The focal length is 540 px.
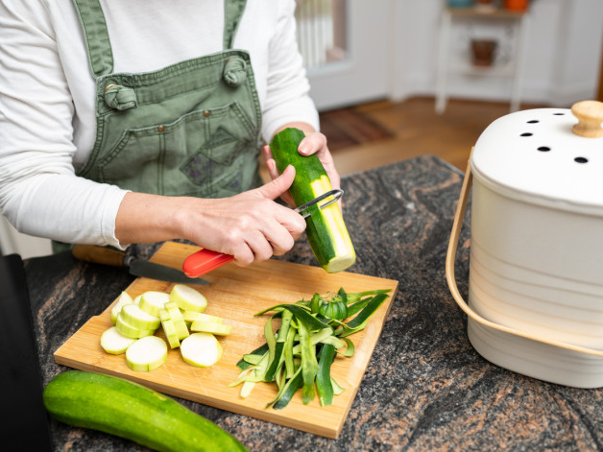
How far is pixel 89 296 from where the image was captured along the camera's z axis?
3.42ft

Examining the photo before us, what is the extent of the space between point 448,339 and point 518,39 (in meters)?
3.64

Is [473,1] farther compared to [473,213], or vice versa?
[473,1]

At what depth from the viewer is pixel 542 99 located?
4038 mm

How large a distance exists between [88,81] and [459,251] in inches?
32.0

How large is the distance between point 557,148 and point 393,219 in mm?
591

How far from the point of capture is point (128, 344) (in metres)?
0.87

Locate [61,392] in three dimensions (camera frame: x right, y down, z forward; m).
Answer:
(-0.33, 0.23, 0.75)

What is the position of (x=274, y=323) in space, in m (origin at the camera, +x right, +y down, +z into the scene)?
(-0.05, 0.17, 0.93)

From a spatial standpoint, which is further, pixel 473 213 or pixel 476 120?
pixel 476 120

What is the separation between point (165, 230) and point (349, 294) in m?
0.34

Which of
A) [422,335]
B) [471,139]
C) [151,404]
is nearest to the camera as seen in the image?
[151,404]

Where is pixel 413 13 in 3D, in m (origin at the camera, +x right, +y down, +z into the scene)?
(0.84, -1.59, 4.09)

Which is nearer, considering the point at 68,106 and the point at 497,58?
the point at 68,106

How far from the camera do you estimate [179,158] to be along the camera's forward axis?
1256mm

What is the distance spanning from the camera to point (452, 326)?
93cm

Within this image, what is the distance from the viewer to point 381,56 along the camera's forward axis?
13.7ft

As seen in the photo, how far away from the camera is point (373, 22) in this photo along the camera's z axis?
4020 millimetres

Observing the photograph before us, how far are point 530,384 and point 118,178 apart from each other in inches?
36.9

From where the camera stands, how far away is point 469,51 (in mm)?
4124

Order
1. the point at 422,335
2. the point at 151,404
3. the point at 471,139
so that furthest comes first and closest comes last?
the point at 471,139 > the point at 422,335 > the point at 151,404

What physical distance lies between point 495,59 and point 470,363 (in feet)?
12.1

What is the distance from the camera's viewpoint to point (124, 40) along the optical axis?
3.54 ft
